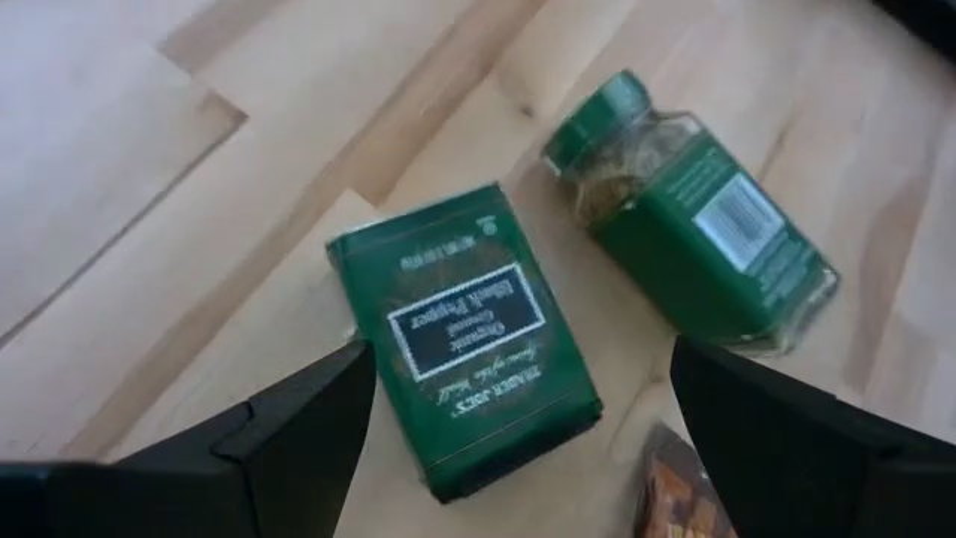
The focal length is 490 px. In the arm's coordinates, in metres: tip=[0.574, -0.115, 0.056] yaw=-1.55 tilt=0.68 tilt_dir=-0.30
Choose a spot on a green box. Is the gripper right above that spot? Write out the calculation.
Green box: at (471, 351)
Spot straight below the gripper: (489, 371)
Offset right in the picture ≈ -0.006 m
Offset up in the picture ≈ 0.005 m
Picture right, in the arm's axes = (cos(yaw), sin(yaw)) = (cos(-1.55), sin(-1.55)) = (0.021, -1.000)
Picture up, in the arm's axes = (-sin(yaw), cos(yaw)) = (1.000, 0.021)
Move = offset right · picture right + offset up · picture up = -0.006 · (0.021, -1.000) + 0.005 · (1.000, 0.021) = (0.005, 0.006) m
Target = tip + move = (0.574, -0.115) + (0.005, 0.006) = (0.579, -0.109) m
Length of the move = √(0.005² + 0.006²) = 0.008 m
Lined up (within 0.02 m)? 0.008 < 0.02, so yes
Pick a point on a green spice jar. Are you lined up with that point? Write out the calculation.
Green spice jar: at (693, 224)
Spot straight below the gripper: (489, 371)
Offset right in the picture ≈ 0.064 m
Offset up in the picture ≈ 0.047 m
Picture right, in the arm's axes = (cos(yaw), sin(yaw)) = (cos(-1.55), sin(-1.55)) = (0.021, -1.000)
Picture up, in the arm's axes = (-sin(yaw), cos(yaw)) = (1.000, 0.021)
Move = offset right · picture right + offset up · picture up = 0.064 · (0.021, -1.000) + 0.047 · (1.000, 0.021) = (0.048, -0.063) m
Target = tip + move = (0.574, -0.115) + (0.048, -0.063) = (0.622, -0.178) m
Length of the move = √(0.048² + (-0.063)²) = 0.079 m
Lined up (within 0.02 m)? 0.079 ≥ 0.02, so no
